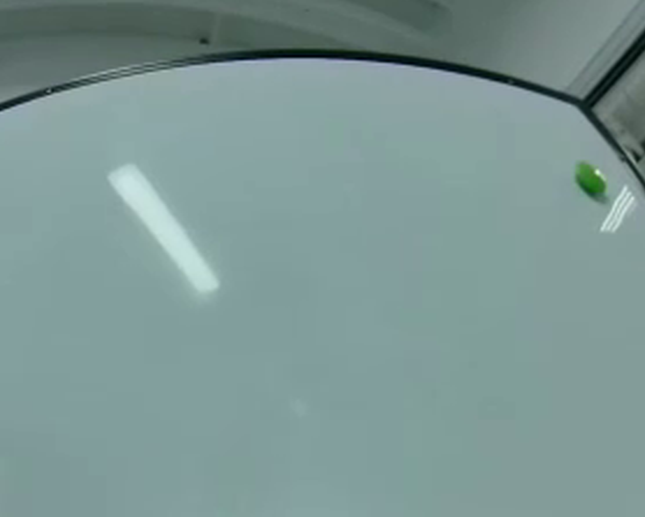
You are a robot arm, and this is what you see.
Question: How much farther than the whiteboard at 56,395 is the spot at pixel 33,200 from the camera? Tell me briefly.
Answer: By about 3.2 inches.

Question: How much farther than the spot at pixel 251,244 is the spot at pixel 267,163 from the camera? Tell me briefly.
Answer: By about 1.8 inches.

Question: How much farther than the spot at pixel 274,260 is the spot at pixel 383,149 from the camera? Tell me briefly.
Answer: By about 2.9 inches.

Question: Distance of the spot at pixel 170,214 from the lens? Tell me briefly.
Answer: Approximately 7.6 inches.

Question: Camera-to-spot at pixel 339,453 range? Answer in a sentence.
Answer: The spot at pixel 339,453 sits about 4.8 inches away.

Question: Between the whiteboard at 56,395 and the spot at pixel 339,453, how far is it? Tell me briefly.
Answer: Roughly 5.0 inches in a straight line.

Question: How far off is the spot at pixel 383,149 from the spot at pixel 251,244? Tell me briefly.
Answer: Just about 4.8 inches.

